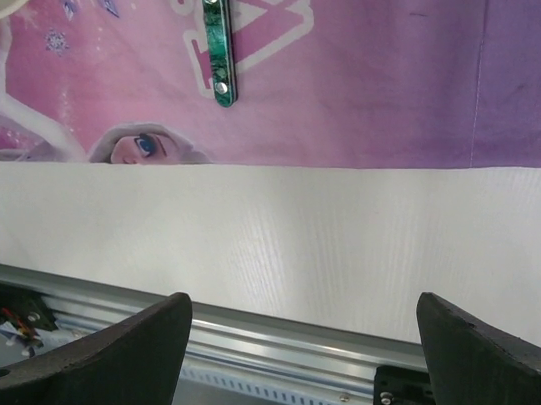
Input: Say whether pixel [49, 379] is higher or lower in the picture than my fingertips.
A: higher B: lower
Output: B: lower
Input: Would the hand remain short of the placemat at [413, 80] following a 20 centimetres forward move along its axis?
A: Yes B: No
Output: B: No
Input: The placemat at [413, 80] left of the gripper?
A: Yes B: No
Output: B: No
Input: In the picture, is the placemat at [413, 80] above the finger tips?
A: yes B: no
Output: A: yes
